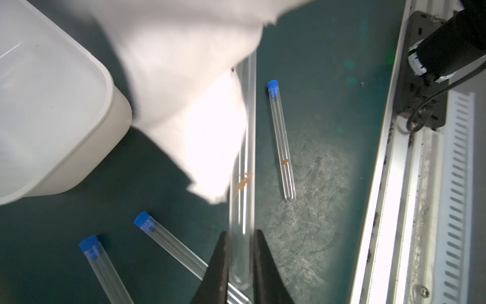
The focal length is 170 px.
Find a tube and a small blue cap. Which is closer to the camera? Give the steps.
Tube: at (274, 92), depth ~ 25.0 cm
Small blue cap: at (144, 222), depth ~ 19.9 cm
Depths: 19.9 < 25.0
Answer: small blue cap
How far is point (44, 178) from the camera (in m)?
0.158
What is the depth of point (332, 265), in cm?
20.5
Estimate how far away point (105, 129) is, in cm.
18.6
